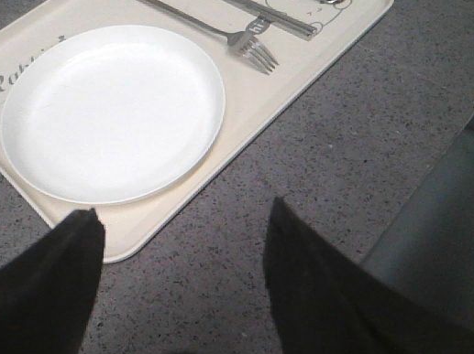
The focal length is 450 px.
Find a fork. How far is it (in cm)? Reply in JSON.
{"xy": [245, 45], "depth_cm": 39.8}
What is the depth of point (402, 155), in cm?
33.8
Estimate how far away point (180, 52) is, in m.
0.40
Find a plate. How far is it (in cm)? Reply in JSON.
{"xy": [113, 115], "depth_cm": 38.0}
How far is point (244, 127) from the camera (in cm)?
36.4
